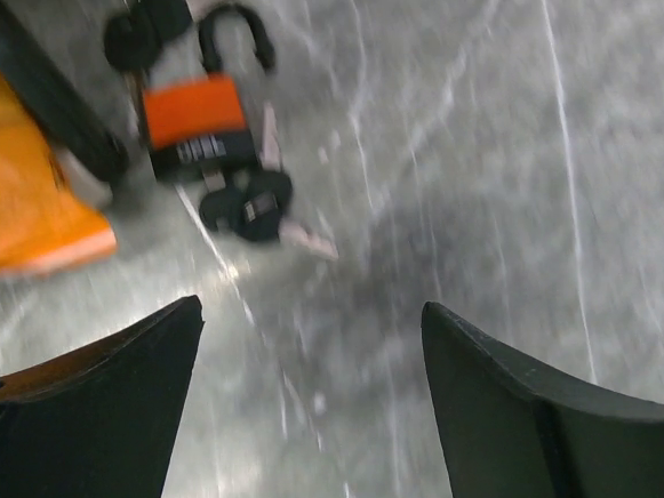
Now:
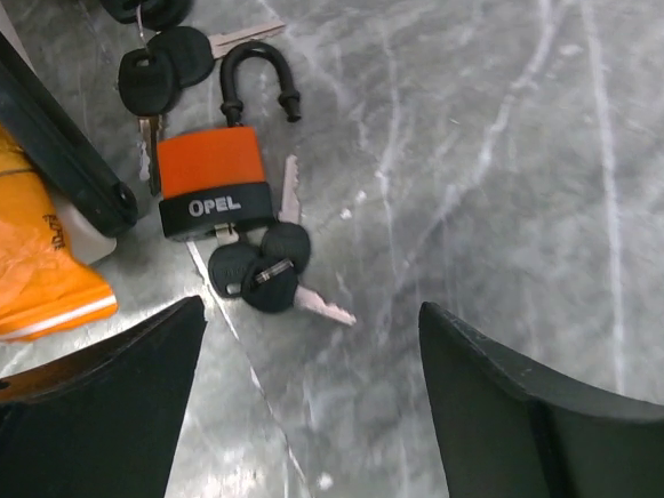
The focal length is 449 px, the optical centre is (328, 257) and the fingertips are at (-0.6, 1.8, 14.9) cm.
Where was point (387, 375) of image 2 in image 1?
[370, 304]
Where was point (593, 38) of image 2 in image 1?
out of view
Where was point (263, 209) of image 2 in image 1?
[247, 154]
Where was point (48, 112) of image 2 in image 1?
[44, 67]
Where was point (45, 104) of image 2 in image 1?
[40, 57]
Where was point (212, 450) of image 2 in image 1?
[211, 379]
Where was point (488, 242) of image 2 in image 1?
[455, 172]
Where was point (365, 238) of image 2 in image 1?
[341, 176]
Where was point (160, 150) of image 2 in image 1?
[147, 103]
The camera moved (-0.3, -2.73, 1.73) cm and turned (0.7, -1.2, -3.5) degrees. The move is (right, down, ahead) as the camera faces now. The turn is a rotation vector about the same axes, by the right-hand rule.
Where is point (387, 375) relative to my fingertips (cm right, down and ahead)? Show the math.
In image 1: (370, 304)
Lens distortion: small
Corrected for the turn = (370, 304) rotated by (-0.7, 1.2, 3.5) degrees = (376, 312)
Shift in y = 312 - 375 = -63 px
Pixels from centre = 312 - 257 = 55 px
Depth = (focal length · move down - pixels from centre · move ahead) / shift = (449 · (-2.73) - 55 · 1.73) / (-63) = (-1225.77 - 95.15) / (-63) = -1320.92 / (-63) = 21.0 cm
Right of the camera = (x - centre x) · depth / focal length = (387 - 328) · 21.0 / 449 = 2.8 cm
Down from the camera = (y - centre y) · depth / focal length = (375 - 257) · 21.0 / 449 = 5.5 cm
From the fingertips = (right, down, depth) - fingertips = (2.8, 5.5, 21.0) - (-0.6, 1.8, 14.9) = (3.4, 3.7, 6.1) cm
Between the fingers? no
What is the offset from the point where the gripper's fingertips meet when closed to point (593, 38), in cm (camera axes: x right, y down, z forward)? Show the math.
In image 1: out of view, so can't triangulate
Estimated depth ≈ 21.0 cm
Right of the camera ≈ 12.6 cm
Down from the camera ≈ -10.4 cm
From the fingertips = (right, down, depth) - fingertips = (12.6, -10.4, 21.0) - (-0.6, 1.8, 14.9) = (13.2, -12.2, 6.1) cm
Between the fingers? no
